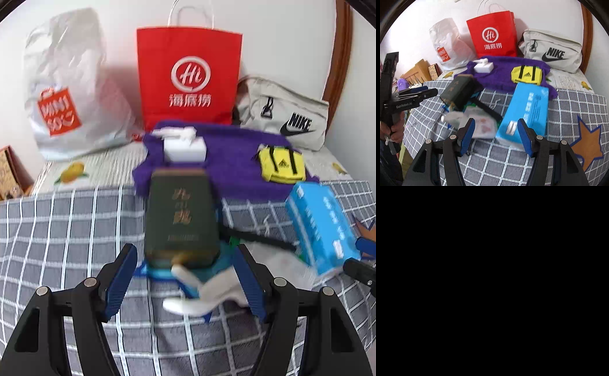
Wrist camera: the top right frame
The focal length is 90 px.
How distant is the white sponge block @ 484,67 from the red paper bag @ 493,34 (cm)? 18.0 cm
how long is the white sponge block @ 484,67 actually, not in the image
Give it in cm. 9.2 cm
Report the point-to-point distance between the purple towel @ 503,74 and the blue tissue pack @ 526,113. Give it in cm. 23.1 cm
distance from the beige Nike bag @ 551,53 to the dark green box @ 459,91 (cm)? 40.8 cm
